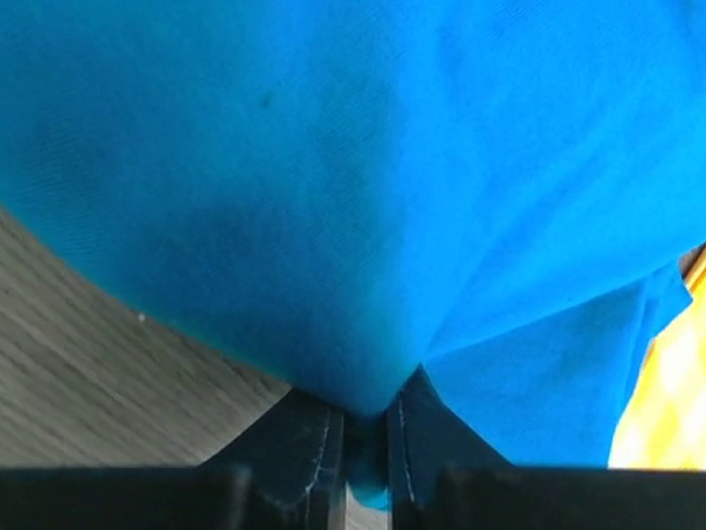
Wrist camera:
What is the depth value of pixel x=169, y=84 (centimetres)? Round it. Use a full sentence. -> In this image, the depth of pixel x=169, y=84 is roughly 10 cm.
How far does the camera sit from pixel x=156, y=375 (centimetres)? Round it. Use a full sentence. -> Pixel x=156, y=375 lies at roughly 13 cm from the camera.
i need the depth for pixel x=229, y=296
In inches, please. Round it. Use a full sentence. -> In this image, the depth of pixel x=229, y=296 is roughly 5 in.
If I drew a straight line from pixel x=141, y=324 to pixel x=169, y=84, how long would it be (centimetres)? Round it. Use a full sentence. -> The straight-line distance between pixel x=141, y=324 and pixel x=169, y=84 is 5 cm.
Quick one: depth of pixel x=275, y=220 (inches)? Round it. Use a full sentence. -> Measured from the camera, pixel x=275, y=220 is 5 in away.
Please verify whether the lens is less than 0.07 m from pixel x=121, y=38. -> nope
